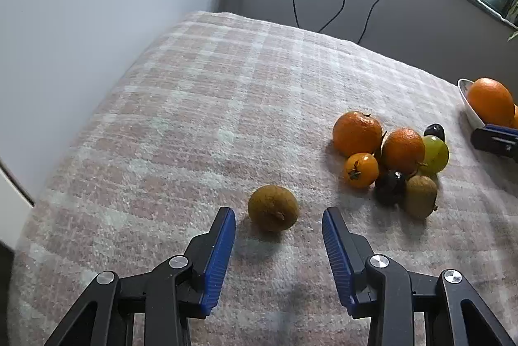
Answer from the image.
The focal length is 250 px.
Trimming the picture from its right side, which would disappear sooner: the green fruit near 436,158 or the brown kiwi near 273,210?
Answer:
the green fruit
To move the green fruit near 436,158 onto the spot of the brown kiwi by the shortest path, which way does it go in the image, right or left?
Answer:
left
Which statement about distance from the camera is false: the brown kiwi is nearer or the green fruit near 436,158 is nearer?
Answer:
the green fruit is nearer
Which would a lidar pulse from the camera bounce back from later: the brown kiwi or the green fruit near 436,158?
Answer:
the green fruit
